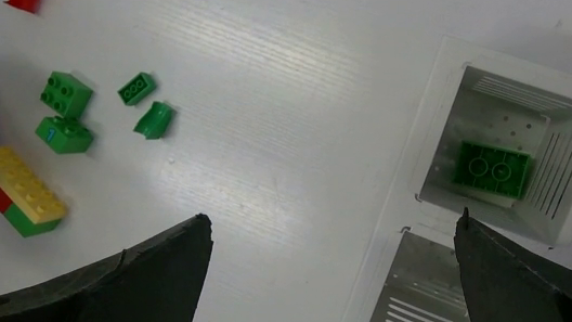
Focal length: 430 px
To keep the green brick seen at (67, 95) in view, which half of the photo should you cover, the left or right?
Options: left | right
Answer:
right
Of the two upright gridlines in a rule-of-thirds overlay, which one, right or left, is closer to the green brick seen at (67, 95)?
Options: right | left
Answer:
left
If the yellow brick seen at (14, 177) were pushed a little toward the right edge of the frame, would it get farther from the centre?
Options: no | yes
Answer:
no
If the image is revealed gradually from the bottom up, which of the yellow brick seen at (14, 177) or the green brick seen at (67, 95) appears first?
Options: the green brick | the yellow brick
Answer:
the yellow brick
